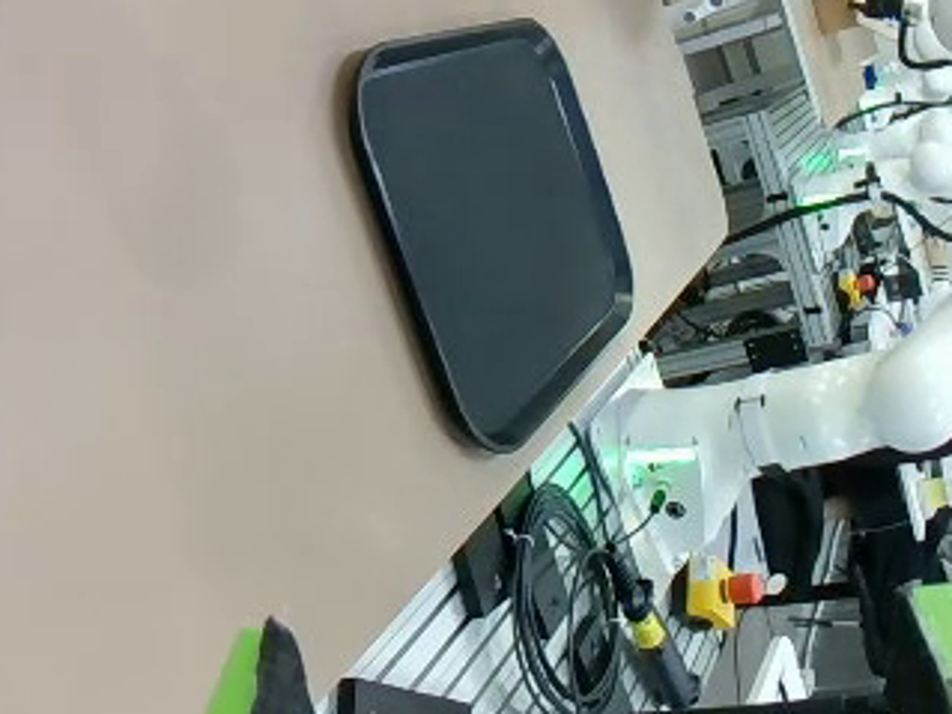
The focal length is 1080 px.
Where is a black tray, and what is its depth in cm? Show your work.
Position in the image: (467, 120)
Edges: (437, 36), (558, 399)
Size in the image = √((558 - 437)² + (399 - 36)²) = 383 px
Physical size ≈ 26.5 cm
Depth = focal length × physical size / size in the image = 1080 × 26.5 / 383 = 74.7 cm
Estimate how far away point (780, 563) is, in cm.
262.9
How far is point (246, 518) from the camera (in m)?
0.466
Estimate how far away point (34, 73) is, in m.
0.402
